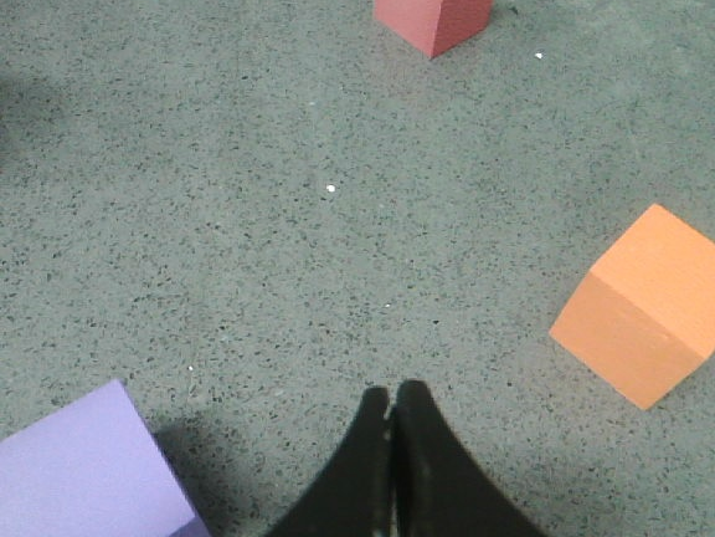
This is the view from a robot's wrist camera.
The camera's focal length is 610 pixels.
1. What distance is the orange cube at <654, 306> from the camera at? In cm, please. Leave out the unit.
26.7
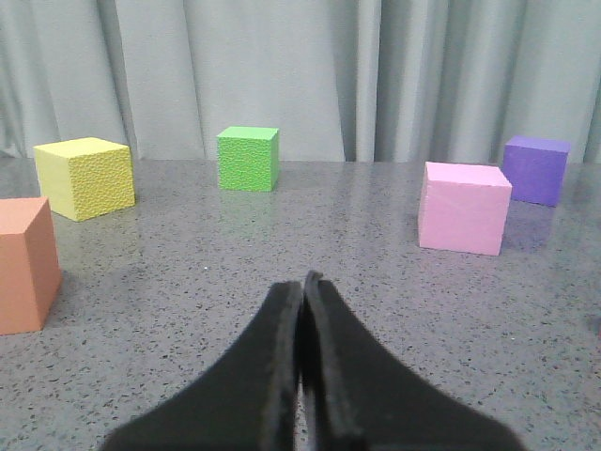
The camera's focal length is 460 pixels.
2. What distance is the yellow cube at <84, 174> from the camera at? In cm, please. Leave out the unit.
41.1
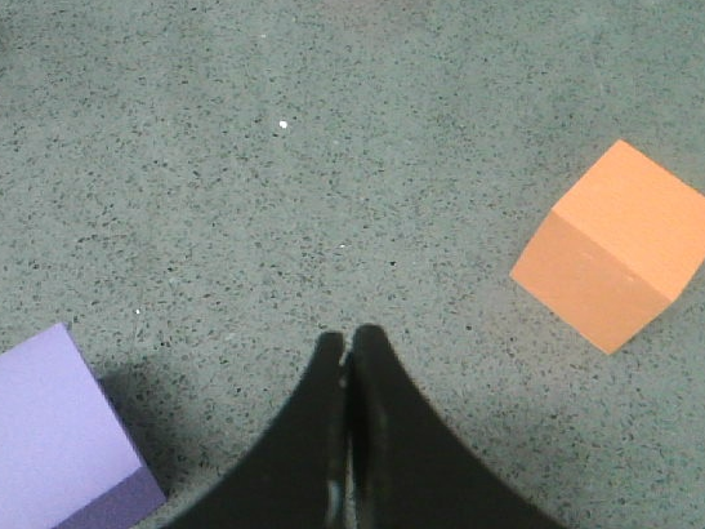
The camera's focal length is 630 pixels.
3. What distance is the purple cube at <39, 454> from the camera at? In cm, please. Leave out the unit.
19.8
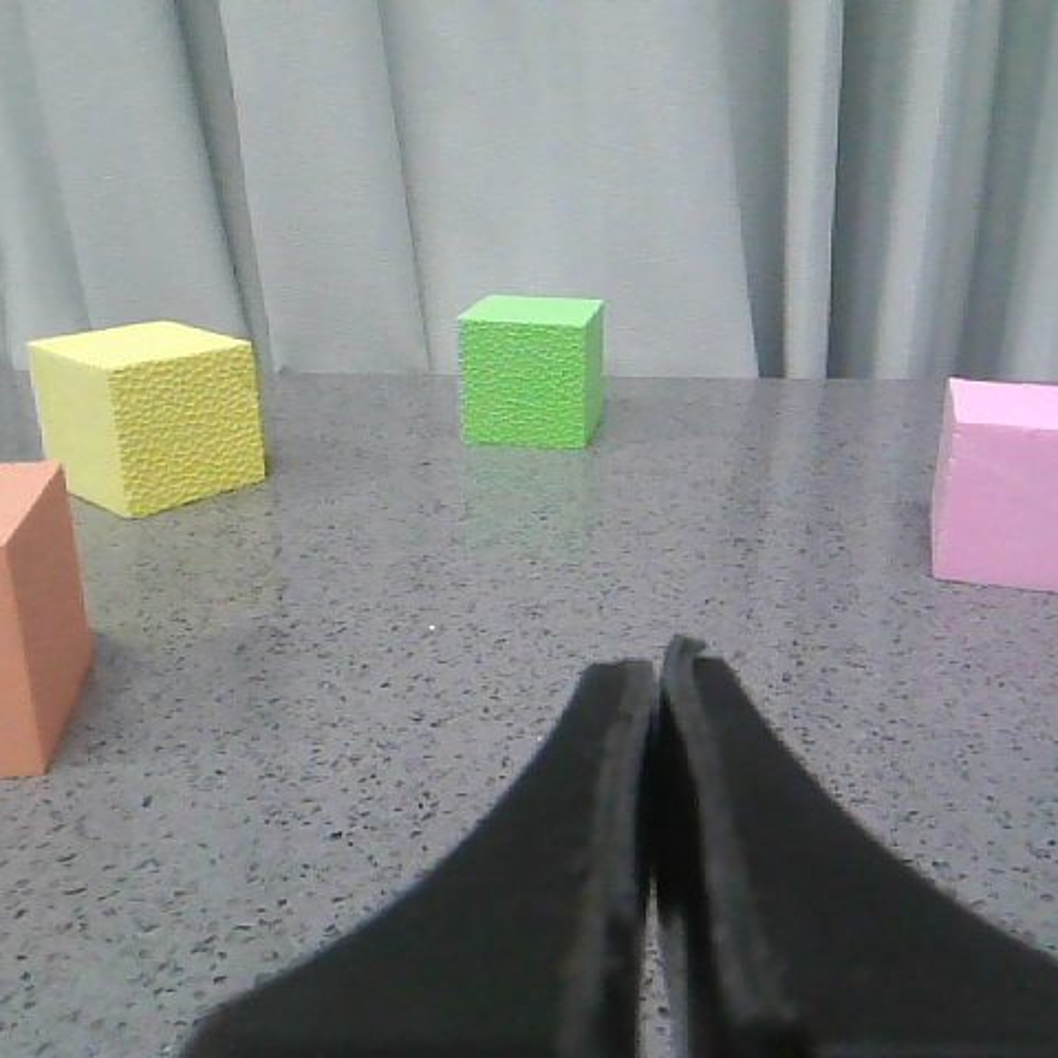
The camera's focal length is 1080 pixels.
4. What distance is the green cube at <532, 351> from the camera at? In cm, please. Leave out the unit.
49.7
